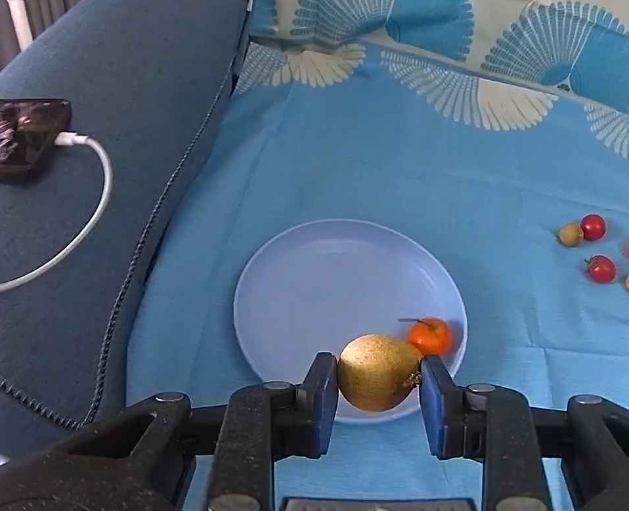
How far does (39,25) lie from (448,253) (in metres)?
0.84

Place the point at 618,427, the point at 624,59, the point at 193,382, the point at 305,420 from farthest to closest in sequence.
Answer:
the point at 624,59
the point at 193,382
the point at 305,420
the point at 618,427

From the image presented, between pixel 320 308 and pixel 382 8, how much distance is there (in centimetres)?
44.2

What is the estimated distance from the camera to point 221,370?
377 millimetres

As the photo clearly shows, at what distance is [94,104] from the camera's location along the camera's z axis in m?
0.35

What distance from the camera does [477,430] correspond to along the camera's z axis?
0.315 ft

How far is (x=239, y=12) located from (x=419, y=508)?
2.100 feet

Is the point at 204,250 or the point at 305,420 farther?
the point at 204,250

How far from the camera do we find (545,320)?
1.420 ft

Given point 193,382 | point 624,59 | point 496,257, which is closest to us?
point 193,382

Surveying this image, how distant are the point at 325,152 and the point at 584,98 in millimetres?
434

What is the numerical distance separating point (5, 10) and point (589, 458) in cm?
90.8

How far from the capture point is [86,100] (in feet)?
1.15

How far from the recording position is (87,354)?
1.040 ft

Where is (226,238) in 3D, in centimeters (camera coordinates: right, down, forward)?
(-8.3, -1.6, 45.3)

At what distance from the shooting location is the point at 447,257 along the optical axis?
0.47 meters

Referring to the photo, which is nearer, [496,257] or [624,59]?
[496,257]

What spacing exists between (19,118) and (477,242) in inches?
17.30

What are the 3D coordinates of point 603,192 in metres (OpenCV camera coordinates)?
(0.374, -0.083, 0.553)

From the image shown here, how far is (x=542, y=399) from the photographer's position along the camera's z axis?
1.249ft

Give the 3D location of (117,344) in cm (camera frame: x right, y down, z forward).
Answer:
(-15.4, 6.8, 35.3)

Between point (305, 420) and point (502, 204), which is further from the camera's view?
point (502, 204)

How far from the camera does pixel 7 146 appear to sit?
0.28 metres
